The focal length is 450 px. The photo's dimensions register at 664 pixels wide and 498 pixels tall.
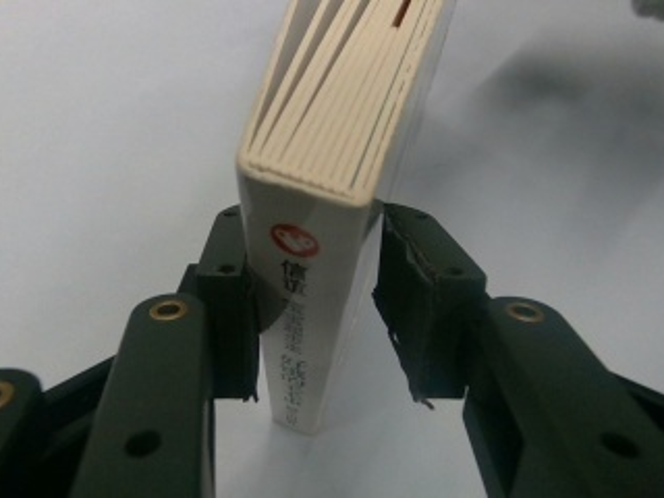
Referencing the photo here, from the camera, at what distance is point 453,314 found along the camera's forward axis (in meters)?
0.081

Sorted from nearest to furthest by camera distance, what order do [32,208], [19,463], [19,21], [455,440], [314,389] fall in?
1. [19,463]
2. [314,389]
3. [455,440]
4. [32,208]
5. [19,21]

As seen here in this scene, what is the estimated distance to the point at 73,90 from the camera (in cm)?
23.9

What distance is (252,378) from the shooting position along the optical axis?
0.284ft

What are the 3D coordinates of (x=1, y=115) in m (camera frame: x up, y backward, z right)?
(0.072, -0.225, -0.177)

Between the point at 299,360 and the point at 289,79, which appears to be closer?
the point at 289,79

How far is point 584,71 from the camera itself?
0.277m

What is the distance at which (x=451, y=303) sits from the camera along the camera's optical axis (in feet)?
0.262

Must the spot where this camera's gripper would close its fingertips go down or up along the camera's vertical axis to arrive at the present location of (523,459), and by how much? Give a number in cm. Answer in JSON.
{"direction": "down", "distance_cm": 2.0}

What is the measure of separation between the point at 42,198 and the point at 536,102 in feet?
0.856

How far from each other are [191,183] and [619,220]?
0.651 ft

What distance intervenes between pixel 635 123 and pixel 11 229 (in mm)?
318

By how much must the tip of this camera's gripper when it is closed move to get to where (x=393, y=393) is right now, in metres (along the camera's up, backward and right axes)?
(-0.044, -0.051, 0.022)

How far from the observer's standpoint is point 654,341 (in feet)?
0.607

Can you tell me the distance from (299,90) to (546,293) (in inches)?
6.35

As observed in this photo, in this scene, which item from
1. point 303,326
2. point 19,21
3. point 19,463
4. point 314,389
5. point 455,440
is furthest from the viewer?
point 19,21

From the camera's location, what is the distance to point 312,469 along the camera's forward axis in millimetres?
148

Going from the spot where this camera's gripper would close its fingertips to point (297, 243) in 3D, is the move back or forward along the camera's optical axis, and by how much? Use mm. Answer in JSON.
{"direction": "back", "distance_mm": 45}

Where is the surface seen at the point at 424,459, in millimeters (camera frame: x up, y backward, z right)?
(-71, -154, 31)

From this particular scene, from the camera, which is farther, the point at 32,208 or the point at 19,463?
the point at 32,208

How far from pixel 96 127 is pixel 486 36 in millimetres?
240

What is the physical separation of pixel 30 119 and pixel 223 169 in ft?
0.367

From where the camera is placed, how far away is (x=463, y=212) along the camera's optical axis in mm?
212

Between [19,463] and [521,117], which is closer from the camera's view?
[19,463]

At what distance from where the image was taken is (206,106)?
23.8 cm

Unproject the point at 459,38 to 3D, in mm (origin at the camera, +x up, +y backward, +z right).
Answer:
(132, -288, 79)

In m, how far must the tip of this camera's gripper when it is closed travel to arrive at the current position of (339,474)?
0.075
